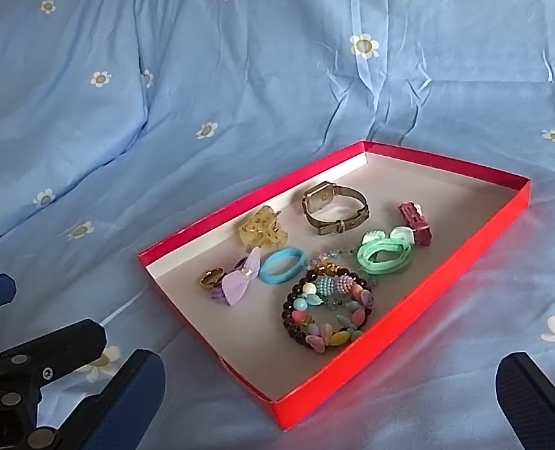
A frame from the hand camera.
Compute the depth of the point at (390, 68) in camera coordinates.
556mm
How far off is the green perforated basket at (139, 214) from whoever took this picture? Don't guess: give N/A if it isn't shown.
N/A
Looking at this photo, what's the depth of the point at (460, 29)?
505mm
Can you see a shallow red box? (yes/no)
yes
